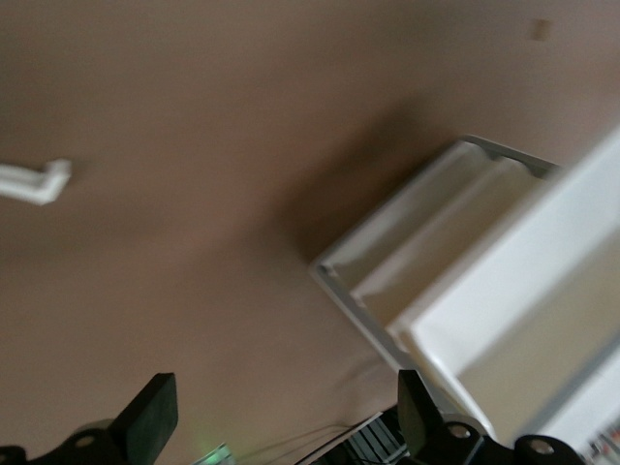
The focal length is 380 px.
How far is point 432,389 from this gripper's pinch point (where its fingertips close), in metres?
0.219

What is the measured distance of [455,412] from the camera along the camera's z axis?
1.035 ft

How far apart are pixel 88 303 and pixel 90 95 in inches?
7.42

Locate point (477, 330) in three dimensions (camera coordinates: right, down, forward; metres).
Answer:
(0.160, 0.092, 0.363)

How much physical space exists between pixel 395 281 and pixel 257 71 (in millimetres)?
259

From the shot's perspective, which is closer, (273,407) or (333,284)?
(333,284)

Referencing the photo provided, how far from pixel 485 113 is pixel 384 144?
181 millimetres

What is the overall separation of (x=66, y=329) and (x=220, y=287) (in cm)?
14.9

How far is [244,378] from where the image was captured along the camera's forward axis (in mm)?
521

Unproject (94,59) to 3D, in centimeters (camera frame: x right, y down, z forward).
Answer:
(-15.4, -12.5, 26.2)

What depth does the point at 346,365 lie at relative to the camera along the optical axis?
25.61 inches

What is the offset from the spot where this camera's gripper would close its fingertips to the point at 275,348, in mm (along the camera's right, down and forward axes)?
(-42, 94, 360)

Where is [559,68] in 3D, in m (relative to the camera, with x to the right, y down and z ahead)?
(0.366, -0.250, 0.553)

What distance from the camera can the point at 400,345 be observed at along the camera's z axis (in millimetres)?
362

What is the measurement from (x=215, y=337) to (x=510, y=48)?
0.520m

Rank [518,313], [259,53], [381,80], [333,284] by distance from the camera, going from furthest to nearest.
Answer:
[333,284] → [381,80] → [518,313] → [259,53]

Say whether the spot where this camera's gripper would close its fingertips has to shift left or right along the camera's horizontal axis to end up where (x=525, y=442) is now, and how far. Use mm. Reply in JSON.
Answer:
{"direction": "right", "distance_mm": 66}

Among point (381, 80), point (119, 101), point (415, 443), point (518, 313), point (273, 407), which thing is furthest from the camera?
point (273, 407)

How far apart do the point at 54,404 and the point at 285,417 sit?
35.5 cm

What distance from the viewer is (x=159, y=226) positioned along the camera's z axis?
34.8 centimetres

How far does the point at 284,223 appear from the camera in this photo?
1.392 ft

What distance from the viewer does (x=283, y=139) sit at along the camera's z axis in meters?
0.372

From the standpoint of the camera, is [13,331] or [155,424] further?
[13,331]

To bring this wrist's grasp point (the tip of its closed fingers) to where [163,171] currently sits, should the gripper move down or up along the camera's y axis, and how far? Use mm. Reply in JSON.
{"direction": "up", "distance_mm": 119}

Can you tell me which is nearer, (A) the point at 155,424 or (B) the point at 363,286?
(A) the point at 155,424

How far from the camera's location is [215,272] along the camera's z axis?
1.335 feet

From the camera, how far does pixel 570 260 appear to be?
0.382 metres
